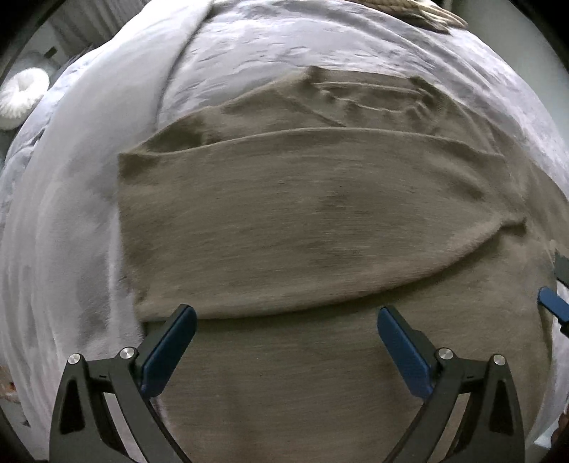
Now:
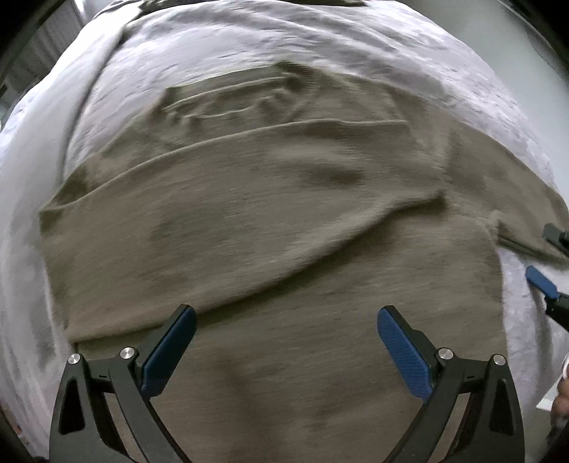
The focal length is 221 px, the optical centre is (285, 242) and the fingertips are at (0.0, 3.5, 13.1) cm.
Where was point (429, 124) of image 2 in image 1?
[514, 161]
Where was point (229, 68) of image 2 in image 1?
[369, 68]
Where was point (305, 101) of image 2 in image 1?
[439, 120]
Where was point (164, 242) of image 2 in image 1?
[337, 215]
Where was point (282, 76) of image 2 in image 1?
[418, 91]
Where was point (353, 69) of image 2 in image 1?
[462, 99]
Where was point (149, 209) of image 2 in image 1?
[315, 177]
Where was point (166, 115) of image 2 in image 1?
[318, 91]
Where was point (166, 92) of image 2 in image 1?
[310, 69]
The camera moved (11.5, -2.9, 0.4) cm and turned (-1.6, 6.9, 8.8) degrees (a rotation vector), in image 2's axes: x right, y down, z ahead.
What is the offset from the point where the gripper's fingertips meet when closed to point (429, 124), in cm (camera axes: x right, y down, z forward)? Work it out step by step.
Same point in image 1: (514, 161)
Lens distortion: too large to triangulate
Depth by eye ~ 19.0 cm
Right of the camera ~ 16.8 cm
Down from the camera ~ -13.7 cm
Offset = (right, down, depth) - fingertips = (16.8, -13.7, 19.0) - (0.0, 3.5, 13.1) = (16.8, -17.2, 5.9) cm
Is that point where the fingertips would close? no
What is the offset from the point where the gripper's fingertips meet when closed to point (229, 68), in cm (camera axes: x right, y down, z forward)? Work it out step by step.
Same point in image 1: (369, 68)
Lens distortion: too large to triangulate
Depth by eye ~ 19.2 cm
Right of the camera ~ -6.5 cm
Down from the camera ~ -20.3 cm
Offset = (right, down, depth) - fingertips = (-6.5, -20.3, 19.2) - (0.0, 3.5, 13.1) = (-6.5, -23.8, 6.1) cm
Is that point where the fingertips would close? no
